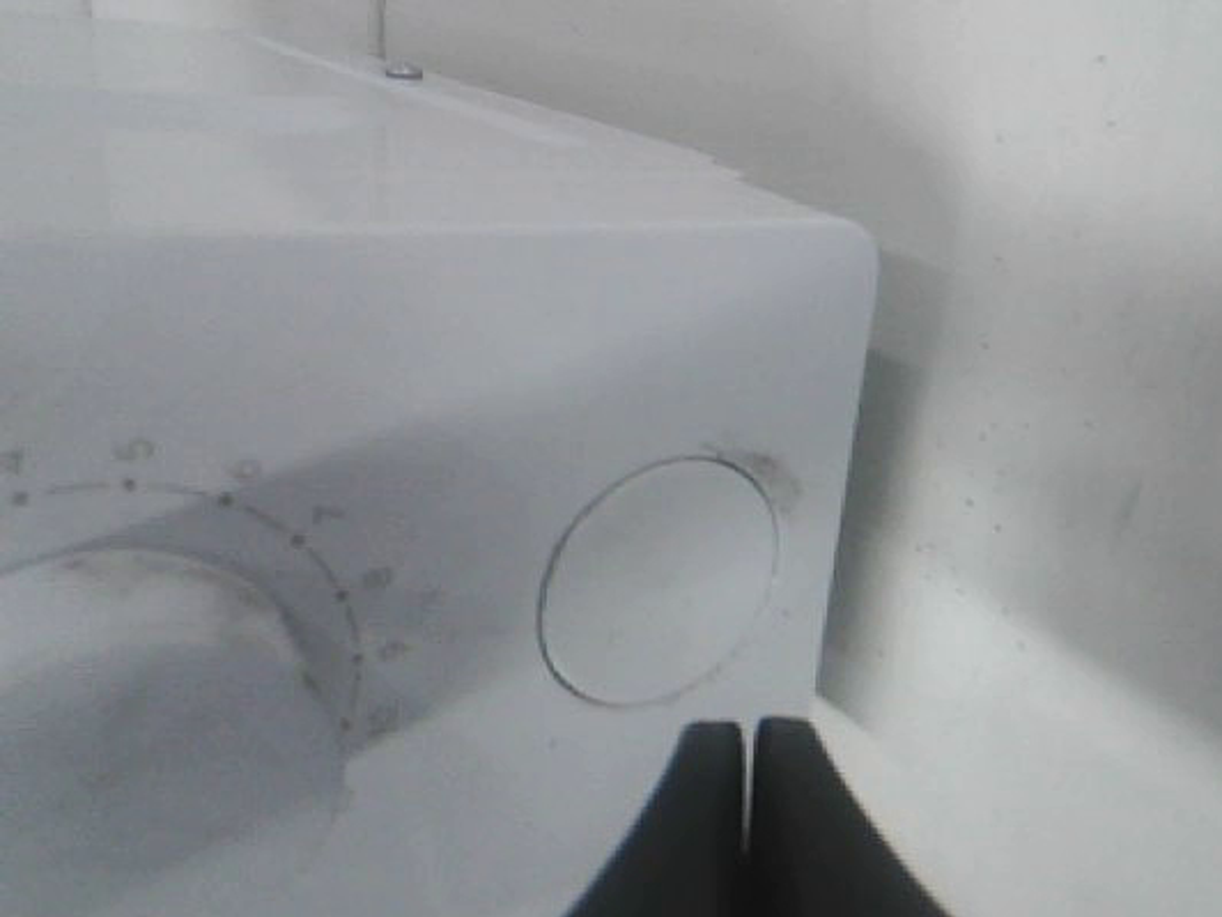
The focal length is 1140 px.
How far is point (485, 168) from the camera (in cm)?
15.0
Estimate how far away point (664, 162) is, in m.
0.173
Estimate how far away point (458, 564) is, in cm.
12.8
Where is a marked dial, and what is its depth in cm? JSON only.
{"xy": [152, 690], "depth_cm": 9.7}
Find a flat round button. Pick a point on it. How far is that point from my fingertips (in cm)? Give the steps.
Where the fingertips would meet: at (737, 806), depth ~ 12.0 cm
Flat round button: at (662, 580), depth ~ 14.5 cm
Forward = object depth - fingertip depth = 14.5 - 12.0 = 2.5 cm
Right of the fingertips ~ -0.9 cm
Down from the fingertips ~ -2.2 cm
Straight-line distance = sqrt(forward**2 + right**2 + down**2) = sqrt(2.5**2 + (-0.9)**2 + (-2.2)**2) = 3.4 cm
